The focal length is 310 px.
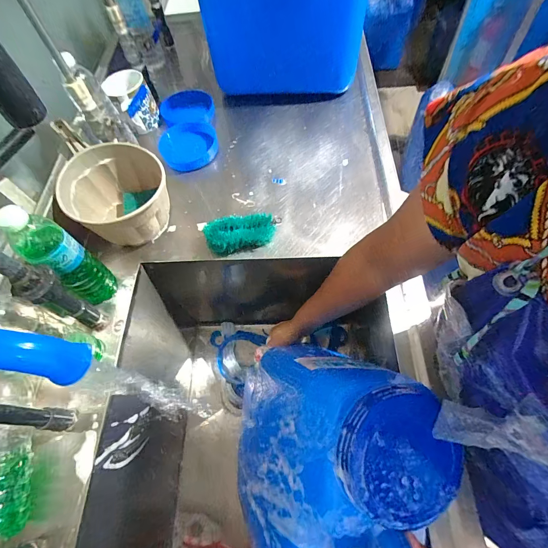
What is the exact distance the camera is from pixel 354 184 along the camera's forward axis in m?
0.617

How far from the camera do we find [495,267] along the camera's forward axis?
0.229 meters

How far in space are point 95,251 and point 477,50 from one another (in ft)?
7.279

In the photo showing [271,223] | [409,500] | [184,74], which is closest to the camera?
[409,500]

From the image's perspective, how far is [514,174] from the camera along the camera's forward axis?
19.3 centimetres

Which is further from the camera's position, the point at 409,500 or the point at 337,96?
the point at 337,96

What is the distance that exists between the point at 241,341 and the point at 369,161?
553mm

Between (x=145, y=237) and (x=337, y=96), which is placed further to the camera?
(x=337, y=96)

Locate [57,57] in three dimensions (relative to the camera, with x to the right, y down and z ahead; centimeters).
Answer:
(-31.4, -31.3, 45.6)

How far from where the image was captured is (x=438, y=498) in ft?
0.962

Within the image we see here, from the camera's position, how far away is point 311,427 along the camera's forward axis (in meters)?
0.326

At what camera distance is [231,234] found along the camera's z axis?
0.545 metres

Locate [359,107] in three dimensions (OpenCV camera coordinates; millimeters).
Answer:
(196, -378, 717)

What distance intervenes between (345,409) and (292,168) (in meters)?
0.491

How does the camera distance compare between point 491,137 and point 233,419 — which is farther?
point 233,419

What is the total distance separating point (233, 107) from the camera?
2.455 feet

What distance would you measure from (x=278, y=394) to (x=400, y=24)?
9.015ft

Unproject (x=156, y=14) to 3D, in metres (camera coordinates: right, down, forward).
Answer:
(-0.301, -0.663, 0.806)

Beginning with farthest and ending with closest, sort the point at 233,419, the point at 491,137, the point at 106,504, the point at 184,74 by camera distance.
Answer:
the point at 184,74 > the point at 233,419 > the point at 106,504 > the point at 491,137

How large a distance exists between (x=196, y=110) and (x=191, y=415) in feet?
2.444

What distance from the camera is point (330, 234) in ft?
1.865

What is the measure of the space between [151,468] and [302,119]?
874 millimetres

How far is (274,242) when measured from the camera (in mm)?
571
